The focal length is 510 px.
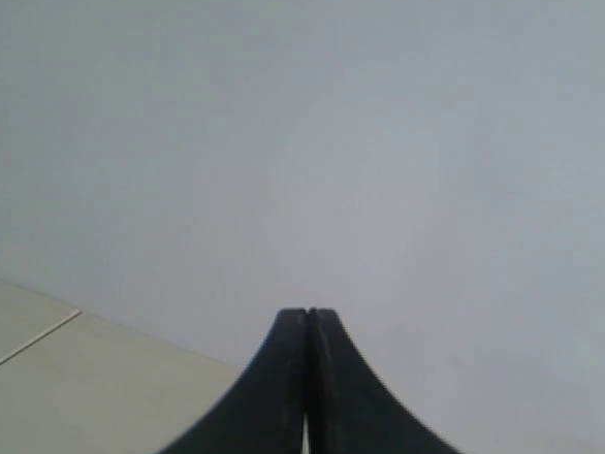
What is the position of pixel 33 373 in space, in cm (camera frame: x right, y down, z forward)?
(-31.5, 17.1, 61.1)

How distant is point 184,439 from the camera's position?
0.069m

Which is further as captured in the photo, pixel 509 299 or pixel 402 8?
pixel 509 299

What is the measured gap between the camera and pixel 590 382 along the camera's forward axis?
655 mm

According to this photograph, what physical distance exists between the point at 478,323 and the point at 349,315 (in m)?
0.167

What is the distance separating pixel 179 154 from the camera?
67.7 cm

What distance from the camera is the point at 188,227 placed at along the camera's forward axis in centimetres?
70.6

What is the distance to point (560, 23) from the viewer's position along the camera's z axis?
530 mm

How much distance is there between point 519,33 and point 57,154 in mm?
604

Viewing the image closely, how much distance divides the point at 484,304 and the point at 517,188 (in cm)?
15.5

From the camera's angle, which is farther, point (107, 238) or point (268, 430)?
point (107, 238)

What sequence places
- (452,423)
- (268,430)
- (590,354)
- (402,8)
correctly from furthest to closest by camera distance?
(452,423), (590,354), (402,8), (268,430)

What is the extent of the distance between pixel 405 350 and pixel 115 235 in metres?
0.435

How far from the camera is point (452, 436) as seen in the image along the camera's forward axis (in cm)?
70.8

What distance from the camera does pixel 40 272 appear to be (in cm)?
76.6

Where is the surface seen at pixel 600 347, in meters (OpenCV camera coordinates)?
(0.371, 0.149, 0.641)

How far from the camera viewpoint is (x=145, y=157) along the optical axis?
0.687 m

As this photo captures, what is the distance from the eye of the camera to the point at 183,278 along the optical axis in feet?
2.387

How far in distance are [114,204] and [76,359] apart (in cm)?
20.8

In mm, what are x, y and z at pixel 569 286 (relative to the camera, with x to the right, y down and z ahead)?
(329, 73, 631)

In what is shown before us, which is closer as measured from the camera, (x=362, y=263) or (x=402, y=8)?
(x=402, y=8)

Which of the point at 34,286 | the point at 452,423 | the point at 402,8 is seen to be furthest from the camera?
the point at 34,286

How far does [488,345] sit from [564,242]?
0.161 metres
